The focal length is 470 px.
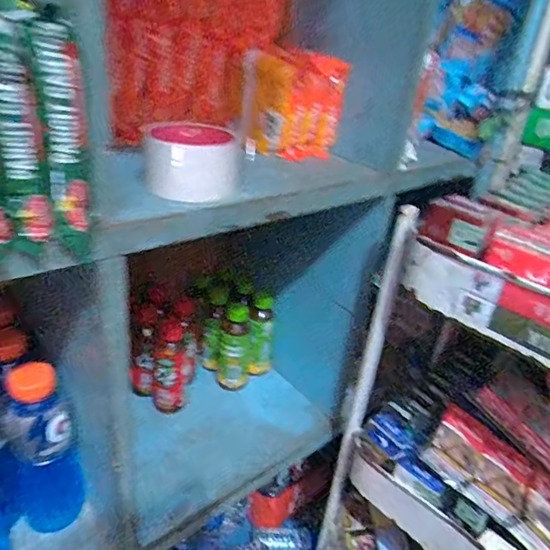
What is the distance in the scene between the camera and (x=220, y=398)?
730mm

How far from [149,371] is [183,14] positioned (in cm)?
47.6

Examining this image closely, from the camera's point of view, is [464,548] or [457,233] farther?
[464,548]

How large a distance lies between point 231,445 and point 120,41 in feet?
1.757

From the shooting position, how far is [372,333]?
1.903 ft

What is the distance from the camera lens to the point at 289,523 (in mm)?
943

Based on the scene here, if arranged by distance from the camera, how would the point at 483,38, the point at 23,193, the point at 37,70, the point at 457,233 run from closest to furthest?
the point at 37,70 < the point at 23,193 < the point at 457,233 < the point at 483,38

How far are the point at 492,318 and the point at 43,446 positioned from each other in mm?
447

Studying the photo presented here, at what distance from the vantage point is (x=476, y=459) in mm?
538

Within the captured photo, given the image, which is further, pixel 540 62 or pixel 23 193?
pixel 540 62

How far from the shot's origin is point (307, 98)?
0.520 m

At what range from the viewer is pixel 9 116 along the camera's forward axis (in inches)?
10.11

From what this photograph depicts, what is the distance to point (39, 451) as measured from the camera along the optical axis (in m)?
0.467

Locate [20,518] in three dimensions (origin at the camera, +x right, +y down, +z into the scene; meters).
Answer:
(-0.286, 0.274, 0.530)

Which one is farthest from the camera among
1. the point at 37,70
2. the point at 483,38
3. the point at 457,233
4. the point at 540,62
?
the point at 483,38

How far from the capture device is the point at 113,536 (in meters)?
0.552

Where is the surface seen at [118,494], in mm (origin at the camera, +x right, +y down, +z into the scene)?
(-195, 273, 586)

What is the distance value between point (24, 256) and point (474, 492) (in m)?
0.497

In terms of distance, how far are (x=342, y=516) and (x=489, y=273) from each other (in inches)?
19.27

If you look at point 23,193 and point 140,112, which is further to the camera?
point 140,112

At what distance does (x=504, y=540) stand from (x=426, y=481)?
0.344 feet

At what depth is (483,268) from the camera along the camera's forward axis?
41.6cm

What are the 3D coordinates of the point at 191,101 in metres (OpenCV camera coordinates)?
(-0.098, -0.203, 0.552)
